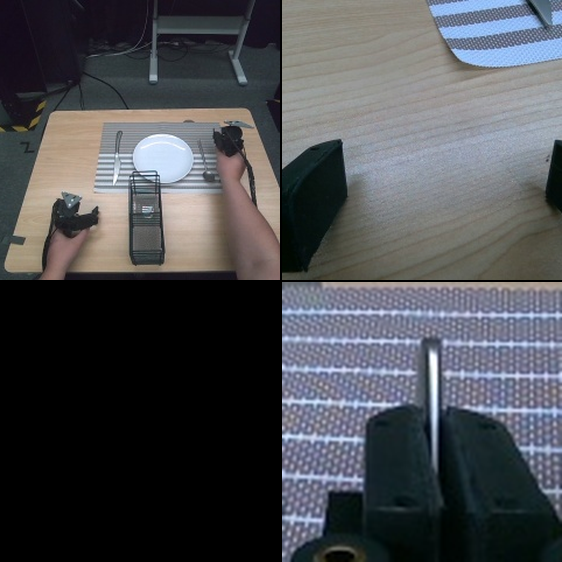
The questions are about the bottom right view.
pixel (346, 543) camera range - 0.07 m
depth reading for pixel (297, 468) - 0.17 m
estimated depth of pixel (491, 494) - 0.08 m
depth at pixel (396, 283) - 0.21 m
